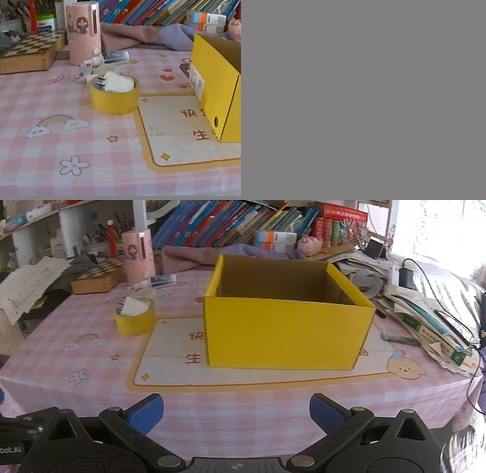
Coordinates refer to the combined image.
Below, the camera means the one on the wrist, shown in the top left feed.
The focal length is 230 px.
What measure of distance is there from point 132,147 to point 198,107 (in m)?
0.176

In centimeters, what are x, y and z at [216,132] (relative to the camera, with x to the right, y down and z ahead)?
(15.7, 5.1, 35.6)

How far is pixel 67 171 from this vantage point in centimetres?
29.4

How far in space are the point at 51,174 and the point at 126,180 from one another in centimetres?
10.1

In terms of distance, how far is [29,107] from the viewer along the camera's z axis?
1.422 feet

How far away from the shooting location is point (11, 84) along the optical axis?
1.749 feet

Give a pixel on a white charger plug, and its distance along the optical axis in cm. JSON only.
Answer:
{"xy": [118, 82], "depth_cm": 40.8}

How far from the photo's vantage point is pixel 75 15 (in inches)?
21.23

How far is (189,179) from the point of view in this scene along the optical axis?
284 millimetres

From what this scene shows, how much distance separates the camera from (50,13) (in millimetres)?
802

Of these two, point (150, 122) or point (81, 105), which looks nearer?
point (150, 122)

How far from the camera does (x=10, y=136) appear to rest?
357 millimetres

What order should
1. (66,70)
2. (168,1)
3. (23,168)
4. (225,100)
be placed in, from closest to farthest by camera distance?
(23,168), (225,100), (66,70), (168,1)

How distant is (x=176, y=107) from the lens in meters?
0.433

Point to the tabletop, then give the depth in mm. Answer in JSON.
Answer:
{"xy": [3, 165], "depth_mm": 300}

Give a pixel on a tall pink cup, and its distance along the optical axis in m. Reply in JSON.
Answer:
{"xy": [82, 33], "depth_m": 0.559}

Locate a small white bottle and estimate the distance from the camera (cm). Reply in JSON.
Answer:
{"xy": [93, 61], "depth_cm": 57.9}

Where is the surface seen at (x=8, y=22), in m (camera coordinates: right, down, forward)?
(-0.446, -0.326, 0.845)

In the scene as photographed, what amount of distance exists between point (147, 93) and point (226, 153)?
20.8 cm

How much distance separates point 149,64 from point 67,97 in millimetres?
252

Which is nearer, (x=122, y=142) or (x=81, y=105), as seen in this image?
(x=122, y=142)
